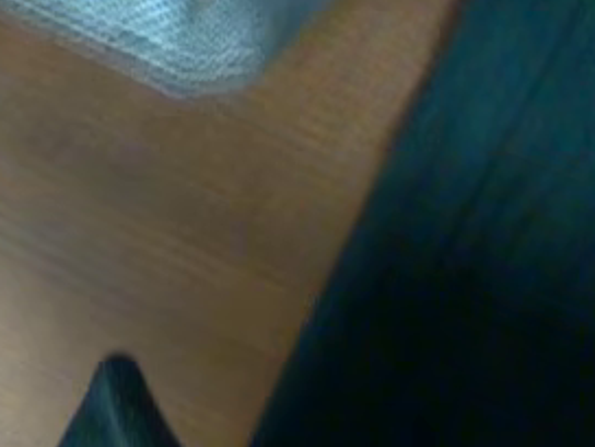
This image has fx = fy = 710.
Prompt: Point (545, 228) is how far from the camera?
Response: 180mm.

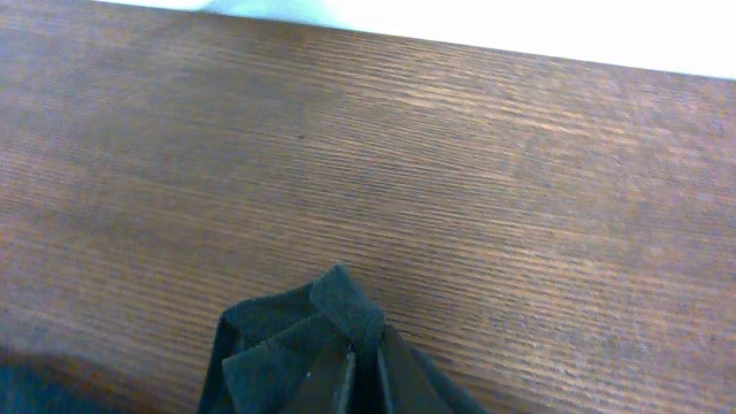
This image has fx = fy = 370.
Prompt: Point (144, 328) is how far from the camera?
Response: 127mm.

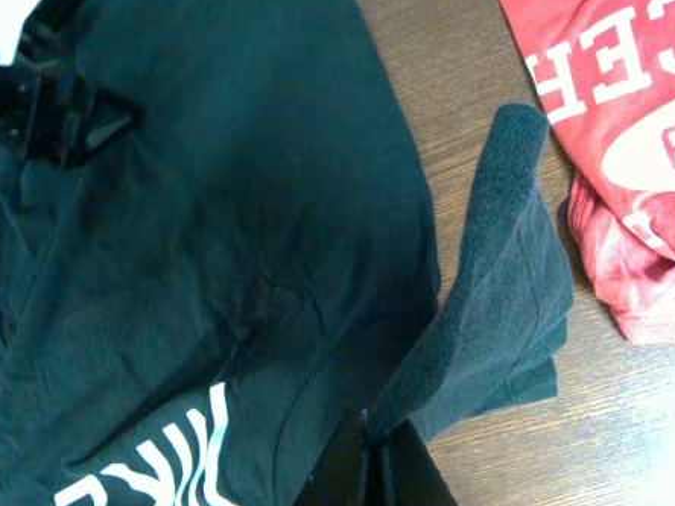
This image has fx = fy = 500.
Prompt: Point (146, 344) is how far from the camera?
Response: 399mm.

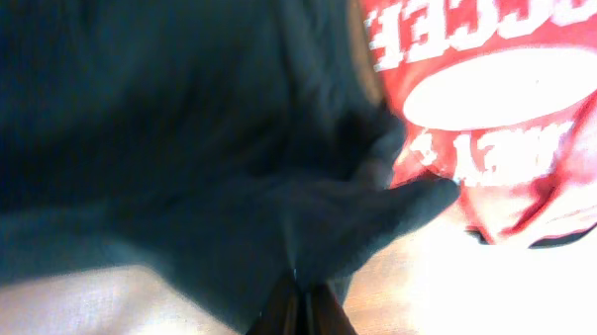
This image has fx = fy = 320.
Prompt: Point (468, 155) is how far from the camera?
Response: 286mm.

